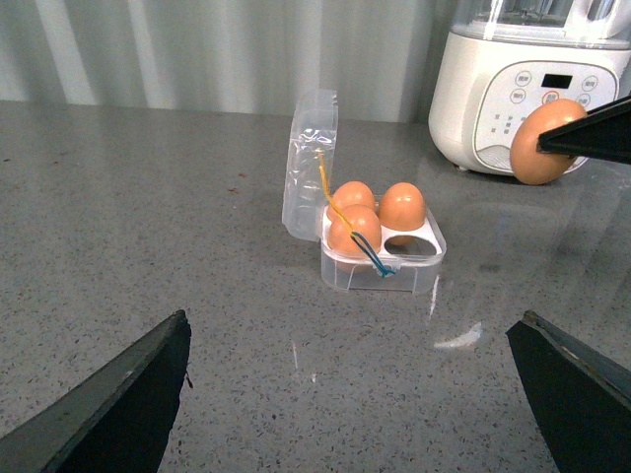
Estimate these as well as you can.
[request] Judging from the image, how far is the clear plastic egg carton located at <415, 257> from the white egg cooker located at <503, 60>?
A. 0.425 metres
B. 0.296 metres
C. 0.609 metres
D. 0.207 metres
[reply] B
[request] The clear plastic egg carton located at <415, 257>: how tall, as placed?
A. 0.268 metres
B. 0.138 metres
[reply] B
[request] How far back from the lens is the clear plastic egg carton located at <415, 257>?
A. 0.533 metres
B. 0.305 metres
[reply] B
